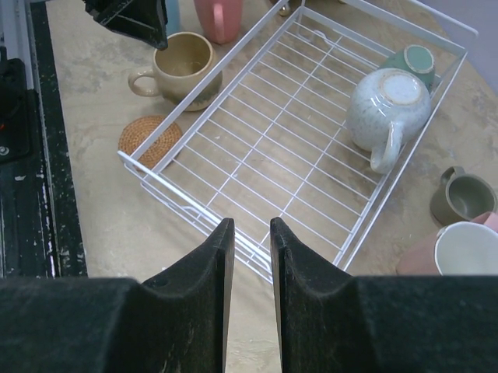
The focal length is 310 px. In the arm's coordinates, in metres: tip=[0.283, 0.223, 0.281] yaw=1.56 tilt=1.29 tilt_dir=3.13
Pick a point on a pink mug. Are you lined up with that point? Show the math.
Pink mug: at (220, 15)
Going straight down, the gripper lands at: (252, 283)
Error right in the image ≈ -0.048 m
Error up in the image ≈ 0.379 m
Image right, in the arm's axes = (cos(yaw), sin(yaw)) = (cos(1.56), sin(1.56)) = (0.011, 1.000)
Image up, in the arm's axes = (-sin(yaw), cos(yaw)) = (-1.000, 0.011)
Move = error right * image right + error up * image up = -0.048 * (0.011, 1.000) + 0.379 * (-1.000, 0.011) = (-0.380, -0.044) m
Target = tip + move = (0.283, 0.223) + (-0.380, -0.044) = (-0.097, 0.179) m
Distance to move = sqrt((-0.380)^2 + (-0.044)^2) = 0.383 m
Lined up (within 0.02 m)? 0.383 >= 0.02, so no
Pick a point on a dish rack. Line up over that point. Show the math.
Dish rack: at (268, 153)
Going straight down, the gripper lands at: (252, 283)
Error right in the image ≈ 0.025 m
Error up in the image ≈ 0.191 m
Image right, in the arm's axes = (cos(yaw), sin(yaw)) = (cos(1.56), sin(1.56)) = (0.011, 1.000)
Image up, in the arm's axes = (-sin(yaw), cos(yaw)) = (-1.000, 0.011)
Move = error right * image right + error up * image up = 0.025 * (0.011, 1.000) + 0.191 * (-1.000, 0.011) = (-0.191, 0.027) m
Target = tip + move = (0.283, 0.223) + (-0.191, 0.027) = (0.092, 0.250) m
Distance to move = sqrt((-0.191)^2 + 0.027^2) = 0.193 m
Lined up before the move (within 0.02 m)? 0.193 >= 0.02, so no
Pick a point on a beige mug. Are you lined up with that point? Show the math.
Beige mug: at (180, 66)
Going straight down, the gripper lands at: (252, 283)
Error right in the image ≈ -0.114 m
Error up in the image ≈ 0.328 m
Image right, in the arm's axes = (cos(yaw), sin(yaw)) = (cos(1.56), sin(1.56)) = (0.011, 1.000)
Image up, in the arm's axes = (-sin(yaw), cos(yaw)) = (-1.000, 0.011)
Move = error right * image right + error up * image up = -0.114 * (0.011, 1.000) + 0.328 * (-1.000, 0.011) = (-0.329, -0.110) m
Target = tip + move = (0.283, 0.223) + (-0.329, -0.110) = (-0.046, 0.113) m
Distance to move = sqrt((-0.329)^2 + (-0.110)^2) = 0.347 m
Lined up (within 0.02 m)? 0.347 >= 0.02, so no
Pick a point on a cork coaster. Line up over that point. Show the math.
Cork coaster: at (137, 131)
Going straight down, the gripper lands at: (252, 283)
Error right in the image ≈ -0.180 m
Error up in the image ≈ 0.228 m
Image right, in the arm's axes = (cos(yaw), sin(yaw)) = (cos(1.56), sin(1.56)) = (0.011, 1.000)
Image up, in the arm's axes = (-sin(yaw), cos(yaw)) = (-1.000, 0.011)
Move = error right * image right + error up * image up = -0.180 * (0.011, 1.000) + 0.228 * (-1.000, 0.011) = (-0.230, -0.177) m
Target = tip + move = (0.283, 0.223) + (-0.230, -0.177) = (0.053, 0.046) m
Distance to move = sqrt((-0.230)^2 + (-0.177)^2) = 0.290 m
Lined up before the move (within 0.02 m)? 0.290 >= 0.02, so no
